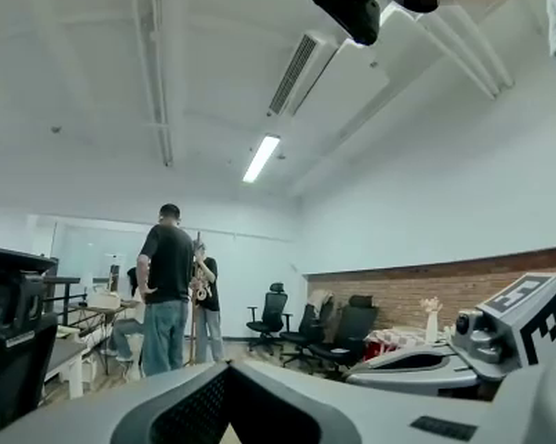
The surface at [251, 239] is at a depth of 3.976 m.
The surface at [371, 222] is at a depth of 2.850 m.
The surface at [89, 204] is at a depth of 2.845 m.
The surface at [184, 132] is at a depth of 3.010 m.
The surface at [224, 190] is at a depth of 3.995 m.
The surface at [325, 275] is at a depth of 3.666 m.
